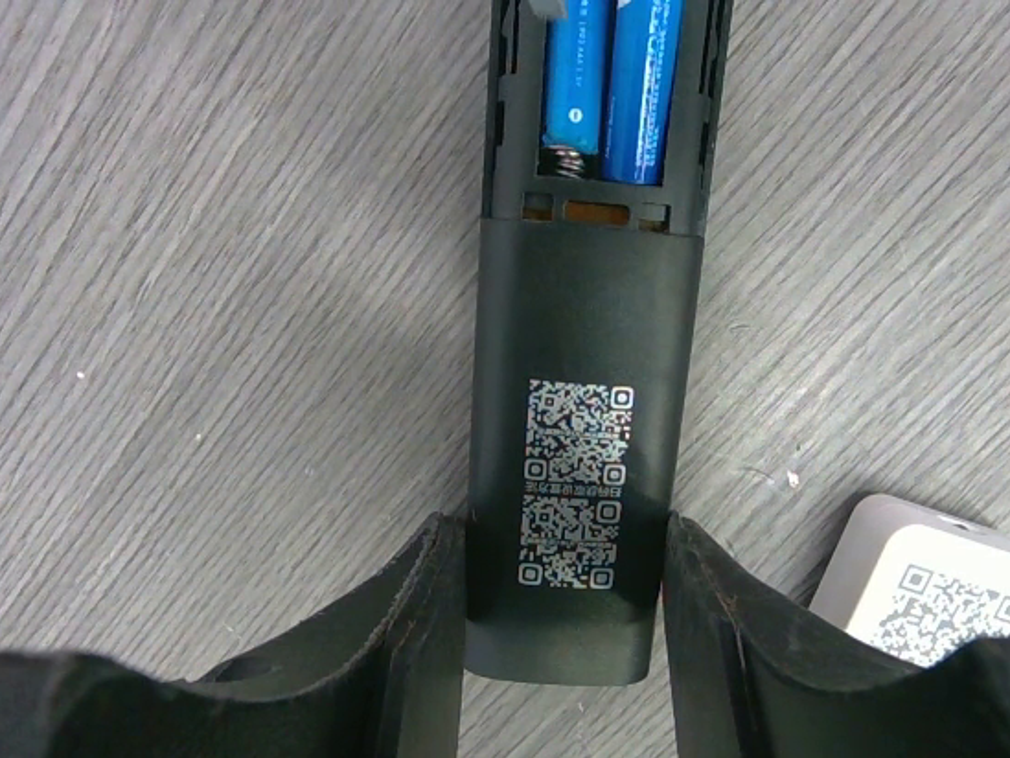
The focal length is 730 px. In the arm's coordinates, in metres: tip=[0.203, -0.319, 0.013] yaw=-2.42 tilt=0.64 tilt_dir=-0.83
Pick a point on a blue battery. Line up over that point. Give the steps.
Blue battery: pixel (646, 41)
Where the gripper would land: (568, 534)
Gap right in the picture ≈ 0.013 m
Gap up in the picture ≈ 0.089 m
Picture right, in the arm's axes = (cos(yaw), sin(yaw)) = (cos(-2.42), sin(-2.42)) = (-0.751, -0.661)
Picture up, in the arm's axes = (-sin(yaw), cos(yaw)) = (0.661, -0.751)
Move = gap right * picture right + gap up * picture up = 0.013 * (-0.751, -0.661) + 0.089 * (0.661, -0.751) = (0.049, -0.075) m
Goal = tip + move = (0.203, -0.319) + (0.049, -0.075) = (0.252, -0.394) m
Length of the move = sqrt(0.049^2 + (-0.075)^2) = 0.090 m
Lined up to begin with (within 0.02 m)? 0.090 >= 0.02, so no
